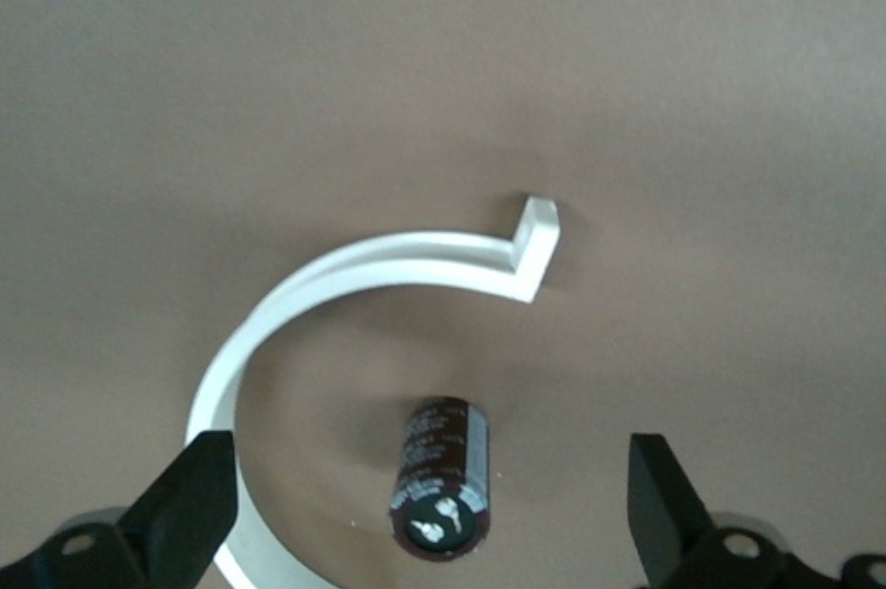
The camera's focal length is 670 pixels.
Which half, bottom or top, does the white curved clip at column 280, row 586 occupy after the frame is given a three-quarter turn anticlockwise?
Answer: top
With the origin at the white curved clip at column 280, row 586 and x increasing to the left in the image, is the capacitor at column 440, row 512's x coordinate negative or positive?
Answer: negative
